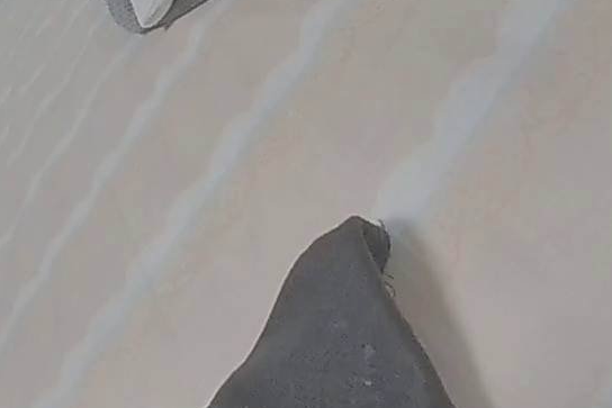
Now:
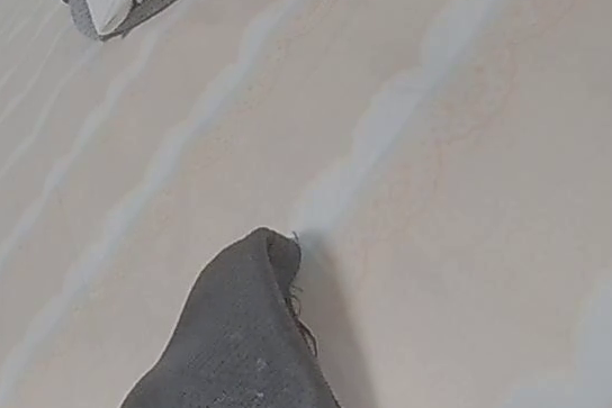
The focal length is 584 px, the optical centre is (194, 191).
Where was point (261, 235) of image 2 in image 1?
[354, 224]
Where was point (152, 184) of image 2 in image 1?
[215, 176]
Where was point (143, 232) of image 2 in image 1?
[210, 224]
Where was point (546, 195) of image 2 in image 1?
out of view
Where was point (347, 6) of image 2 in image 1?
out of view
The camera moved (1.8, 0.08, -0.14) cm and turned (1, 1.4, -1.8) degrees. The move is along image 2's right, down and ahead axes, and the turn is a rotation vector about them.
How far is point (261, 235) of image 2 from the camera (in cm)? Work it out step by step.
Match in image 1: (354, 224)
Lens distortion: small
With the camera's turn undone = (354, 224) rotated by (-1, -1.4, 1.8) degrees = (338, 239)
Parallax in x = 338 - 261 = 77 px
Pixels from centre = 338 - 194 = 144 px
Depth = (focal length × move right - pixels from centre × move ahead) / parallax = (584 × 1.8 - 144 × (-0.14)) / 77 = (1051.2 - (-20.16)) / 77 = 1071.36 / 77 = 13.9 cm
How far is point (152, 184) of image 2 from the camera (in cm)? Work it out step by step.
Match in image 1: (215, 176)
Lens distortion: small
With the camera's turn undone = (215, 176) rotated by (-1, -1.4, 1.8) degrees = (201, 187)
Parallax in x = 201 - 152 = 49 px
Pixels from centre = 201 - 194 = 7 px
Depth = (focal length × move right - pixels from centre × move ahead) / parallax = (584 × 1.8 - 7 × (-0.14)) / 49 = (1051.2 - (-0.98)) / 49 = 1052.18 / 49 = 21.5 cm
